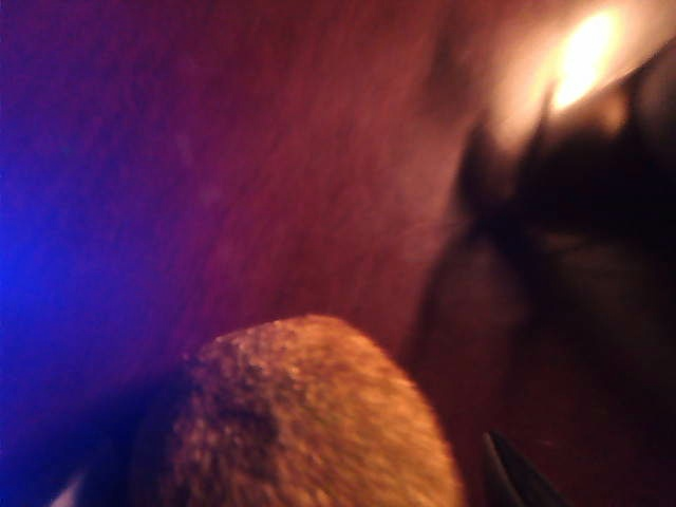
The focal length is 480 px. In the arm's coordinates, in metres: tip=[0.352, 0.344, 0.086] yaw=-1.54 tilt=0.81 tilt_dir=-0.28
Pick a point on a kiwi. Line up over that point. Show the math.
Kiwi: pixel (306, 417)
Where the gripper would land: (299, 438)
Gap right in the image ~ 0.002 m
Gap up in the image ~ 0.004 m
Image right, in the arm's axes = (cos(yaw), sin(yaw)) = (cos(-1.54), sin(-1.54)) = (0.031, -1.000)
Image up, in the arm's axes = (-sin(yaw), cos(yaw)) = (1.000, 0.031)
Move = gap right * image right + gap up * image up = 0.002 * (0.031, -1.000) + 0.004 * (1.000, 0.031) = (0.004, -0.002) m
Goal = tip + move = (0.352, 0.344) + (0.004, -0.002) = (0.356, 0.342) m
Distance to move = sqrt(0.004**2 + (-0.002)**2) = 0.004 m
Already lined up (within 0.02 m)? 0.004 < 0.02, so yes
